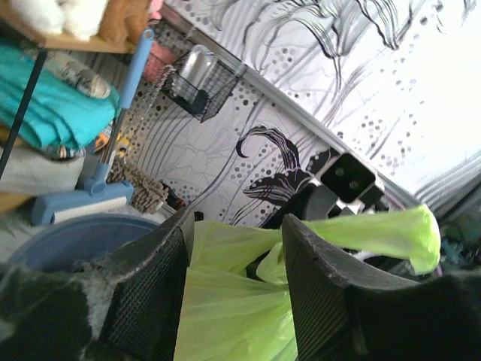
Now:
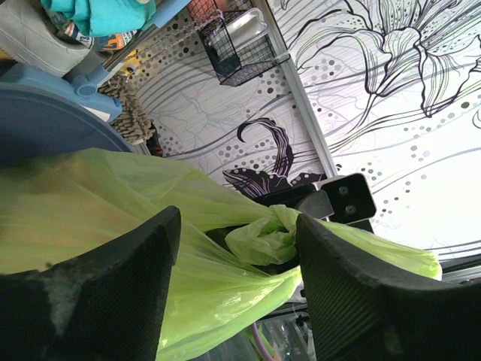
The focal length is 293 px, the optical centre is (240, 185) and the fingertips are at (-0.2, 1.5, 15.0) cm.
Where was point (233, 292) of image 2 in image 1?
[284, 312]
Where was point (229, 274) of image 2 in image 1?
[274, 300]
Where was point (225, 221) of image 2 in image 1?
[252, 255]
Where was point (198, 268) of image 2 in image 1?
[250, 306]
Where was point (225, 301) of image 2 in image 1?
[282, 322]
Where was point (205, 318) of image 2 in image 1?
[274, 342]
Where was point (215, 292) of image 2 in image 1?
[270, 318]
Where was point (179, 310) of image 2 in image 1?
[252, 345]
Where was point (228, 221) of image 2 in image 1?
[254, 254]
